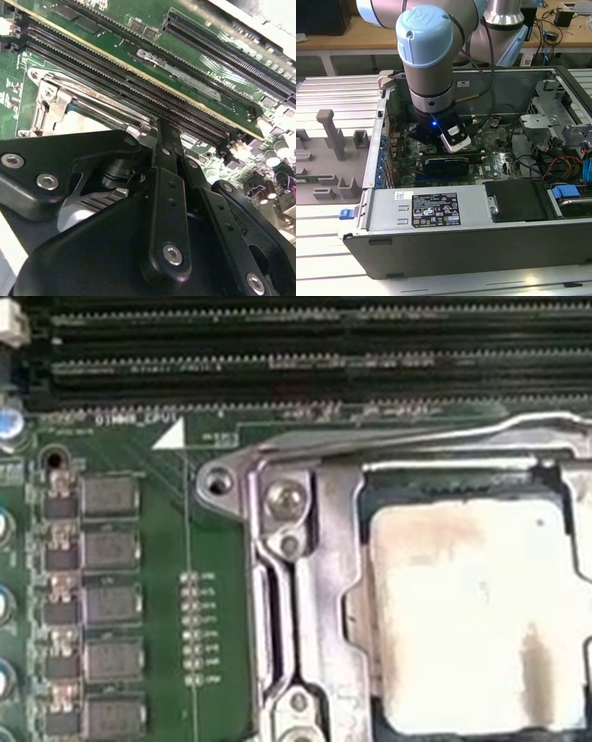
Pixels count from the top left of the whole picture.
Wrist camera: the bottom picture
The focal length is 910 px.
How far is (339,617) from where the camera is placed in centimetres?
17.4

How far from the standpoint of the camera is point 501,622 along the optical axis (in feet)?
0.581

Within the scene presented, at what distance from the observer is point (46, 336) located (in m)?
0.176

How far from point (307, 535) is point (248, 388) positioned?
3.3 cm

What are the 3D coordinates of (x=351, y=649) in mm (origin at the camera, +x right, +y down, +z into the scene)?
(10, 24, 173)

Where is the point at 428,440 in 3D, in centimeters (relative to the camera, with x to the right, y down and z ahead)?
(2.7, -1.6, 18.5)

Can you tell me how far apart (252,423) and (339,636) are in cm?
4.6

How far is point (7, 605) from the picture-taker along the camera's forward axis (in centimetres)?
16.9

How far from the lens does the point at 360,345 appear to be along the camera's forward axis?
0.617 feet

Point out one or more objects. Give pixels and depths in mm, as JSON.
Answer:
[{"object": "silvery square cpu", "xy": [481, 617], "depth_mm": 177}]

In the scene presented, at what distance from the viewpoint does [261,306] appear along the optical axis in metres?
0.186

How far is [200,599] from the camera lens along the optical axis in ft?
0.583

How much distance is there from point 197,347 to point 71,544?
1.85 inches

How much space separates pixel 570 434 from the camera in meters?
0.190

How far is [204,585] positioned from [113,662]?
2.4cm
